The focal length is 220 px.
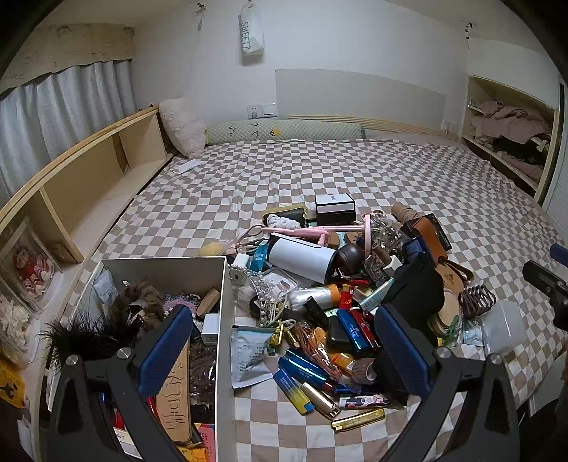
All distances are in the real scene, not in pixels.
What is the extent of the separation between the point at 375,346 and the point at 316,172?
2.116 feet

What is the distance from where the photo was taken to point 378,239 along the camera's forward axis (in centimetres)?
39.7

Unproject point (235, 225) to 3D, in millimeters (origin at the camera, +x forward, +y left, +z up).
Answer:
(569, 124, 48)

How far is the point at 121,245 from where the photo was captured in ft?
1.622

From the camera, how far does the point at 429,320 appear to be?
293 mm

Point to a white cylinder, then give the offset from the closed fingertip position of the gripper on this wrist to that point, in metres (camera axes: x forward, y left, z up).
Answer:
[301,257], offset (0.253, -0.034, 0.010)

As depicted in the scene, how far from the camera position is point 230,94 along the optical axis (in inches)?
39.23

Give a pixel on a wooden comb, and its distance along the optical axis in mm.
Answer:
(174, 393), 185 mm

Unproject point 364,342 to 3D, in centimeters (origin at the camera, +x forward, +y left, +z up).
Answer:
(28.2, -12.1, -14.5)

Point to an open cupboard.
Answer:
(508, 134)

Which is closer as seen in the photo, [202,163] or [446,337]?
[446,337]

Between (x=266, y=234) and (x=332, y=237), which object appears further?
(x=266, y=234)

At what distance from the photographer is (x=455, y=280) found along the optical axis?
354 millimetres

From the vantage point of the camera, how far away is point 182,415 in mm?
167

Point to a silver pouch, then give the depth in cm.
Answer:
(248,355), 27.5 cm

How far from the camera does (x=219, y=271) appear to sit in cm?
34.3

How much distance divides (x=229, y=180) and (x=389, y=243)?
585 mm

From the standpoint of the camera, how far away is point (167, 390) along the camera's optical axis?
0.616ft

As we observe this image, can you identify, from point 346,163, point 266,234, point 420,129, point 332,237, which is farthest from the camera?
point 420,129

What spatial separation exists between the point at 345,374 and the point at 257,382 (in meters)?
0.134

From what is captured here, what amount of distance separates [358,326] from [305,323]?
8.4 cm

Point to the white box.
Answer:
[226, 319]
